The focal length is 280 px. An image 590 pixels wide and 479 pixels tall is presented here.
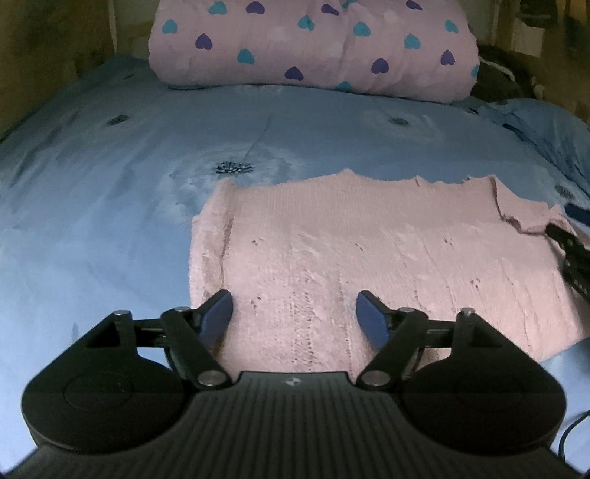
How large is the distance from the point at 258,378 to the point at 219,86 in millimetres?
699

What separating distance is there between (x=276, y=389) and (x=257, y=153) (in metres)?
0.32

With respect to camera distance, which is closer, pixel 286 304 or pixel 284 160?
pixel 286 304

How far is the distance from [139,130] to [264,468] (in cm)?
52.3

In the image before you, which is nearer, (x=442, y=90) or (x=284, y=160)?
(x=284, y=160)

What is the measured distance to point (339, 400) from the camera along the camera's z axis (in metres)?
0.05

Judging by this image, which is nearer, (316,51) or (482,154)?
(482,154)

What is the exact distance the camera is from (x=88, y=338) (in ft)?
0.23

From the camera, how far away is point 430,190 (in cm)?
28.2

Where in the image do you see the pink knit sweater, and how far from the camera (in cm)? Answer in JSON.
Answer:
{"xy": [370, 258], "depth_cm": 18.5}

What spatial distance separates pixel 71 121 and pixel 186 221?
60.9cm

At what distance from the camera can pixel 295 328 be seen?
0.14 m

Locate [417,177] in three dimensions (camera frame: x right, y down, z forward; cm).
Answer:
(13.8, -6.9, 28.6)

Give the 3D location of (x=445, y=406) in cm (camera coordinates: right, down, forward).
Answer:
(3.3, 3.7, 4.6)

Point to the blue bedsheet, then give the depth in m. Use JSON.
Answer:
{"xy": [110, 221], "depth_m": 0.242}

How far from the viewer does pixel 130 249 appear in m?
0.22

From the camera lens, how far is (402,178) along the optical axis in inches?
12.34

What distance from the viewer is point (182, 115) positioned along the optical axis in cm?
45.8

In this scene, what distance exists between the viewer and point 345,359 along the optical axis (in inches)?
5.31
